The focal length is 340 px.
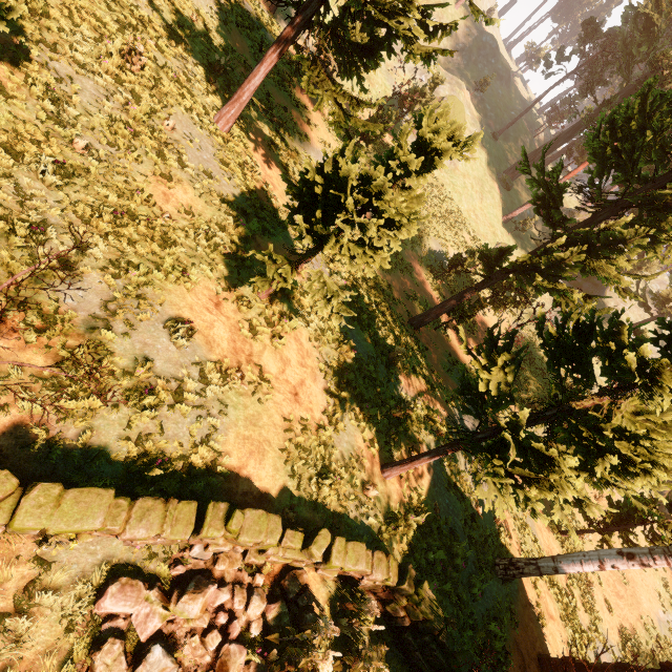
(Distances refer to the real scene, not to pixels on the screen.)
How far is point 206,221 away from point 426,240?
73.7 feet

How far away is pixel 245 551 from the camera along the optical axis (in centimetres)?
562

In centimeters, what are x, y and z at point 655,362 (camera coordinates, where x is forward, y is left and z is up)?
(562, -535, -45)

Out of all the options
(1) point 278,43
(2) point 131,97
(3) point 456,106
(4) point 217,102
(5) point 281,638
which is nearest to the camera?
(5) point 281,638

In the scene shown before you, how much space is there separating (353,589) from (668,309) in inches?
1806

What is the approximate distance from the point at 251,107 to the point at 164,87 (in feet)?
17.8

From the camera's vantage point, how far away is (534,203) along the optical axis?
16.7 m

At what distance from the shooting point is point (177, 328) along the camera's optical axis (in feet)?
22.1

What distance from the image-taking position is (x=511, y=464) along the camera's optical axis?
697cm

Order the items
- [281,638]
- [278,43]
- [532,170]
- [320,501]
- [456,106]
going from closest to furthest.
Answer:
[281,638]
[320,501]
[278,43]
[456,106]
[532,170]

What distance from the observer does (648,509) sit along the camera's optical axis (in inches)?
255

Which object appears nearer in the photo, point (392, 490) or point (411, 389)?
point (392, 490)

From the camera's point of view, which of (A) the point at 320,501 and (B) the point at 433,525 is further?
(B) the point at 433,525

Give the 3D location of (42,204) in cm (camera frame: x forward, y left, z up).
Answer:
(630, 551, 247)

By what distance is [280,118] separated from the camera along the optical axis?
56.1ft

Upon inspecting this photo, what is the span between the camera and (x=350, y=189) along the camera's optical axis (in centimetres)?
659

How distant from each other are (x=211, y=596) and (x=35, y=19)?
42.9 ft

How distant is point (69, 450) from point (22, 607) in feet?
5.74

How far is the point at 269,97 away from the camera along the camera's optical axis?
16703mm

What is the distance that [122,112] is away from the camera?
9.02 m

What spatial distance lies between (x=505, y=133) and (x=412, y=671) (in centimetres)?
6880

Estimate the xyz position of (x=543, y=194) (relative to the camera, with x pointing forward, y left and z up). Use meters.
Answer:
(16.34, -10.09, 6.87)

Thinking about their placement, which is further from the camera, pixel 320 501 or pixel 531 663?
pixel 531 663
